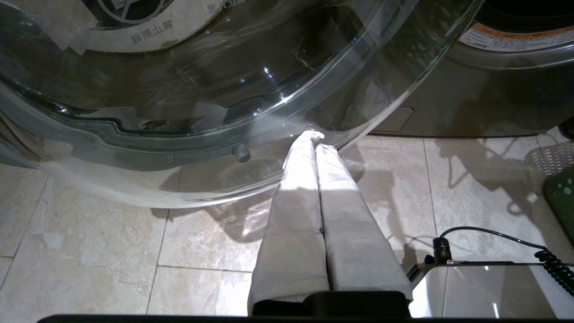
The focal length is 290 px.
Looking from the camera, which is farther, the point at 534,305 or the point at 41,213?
the point at 41,213

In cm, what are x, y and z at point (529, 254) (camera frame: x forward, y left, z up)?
(68.4, -56.7, -21.6)

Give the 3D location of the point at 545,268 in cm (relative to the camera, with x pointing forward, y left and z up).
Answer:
(43.7, -38.5, -16.0)

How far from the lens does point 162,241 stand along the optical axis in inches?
27.25

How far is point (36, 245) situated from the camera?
690 millimetres

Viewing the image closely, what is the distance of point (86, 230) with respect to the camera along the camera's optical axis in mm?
703

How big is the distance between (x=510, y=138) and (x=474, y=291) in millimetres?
575

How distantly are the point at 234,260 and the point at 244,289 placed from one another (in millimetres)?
66

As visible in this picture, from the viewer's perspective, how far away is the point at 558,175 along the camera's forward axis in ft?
2.323

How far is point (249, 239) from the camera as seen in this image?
0.695 m

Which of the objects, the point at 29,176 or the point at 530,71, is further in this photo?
the point at 29,176

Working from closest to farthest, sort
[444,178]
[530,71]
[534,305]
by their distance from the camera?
[534,305] < [530,71] < [444,178]

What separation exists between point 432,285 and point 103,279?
67.1 cm

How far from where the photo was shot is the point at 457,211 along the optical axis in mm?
726

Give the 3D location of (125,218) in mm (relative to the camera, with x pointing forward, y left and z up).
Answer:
(715, 394, -136)

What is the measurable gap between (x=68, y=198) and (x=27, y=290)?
0.214m

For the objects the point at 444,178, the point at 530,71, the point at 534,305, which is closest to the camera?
the point at 534,305

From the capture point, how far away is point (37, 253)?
0.682 metres

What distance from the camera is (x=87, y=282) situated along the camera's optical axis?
2.148 ft

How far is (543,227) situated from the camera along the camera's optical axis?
0.711 metres

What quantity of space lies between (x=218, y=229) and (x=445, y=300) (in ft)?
1.594

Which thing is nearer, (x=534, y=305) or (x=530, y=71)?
(x=534, y=305)

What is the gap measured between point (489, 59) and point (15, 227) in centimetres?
110.4
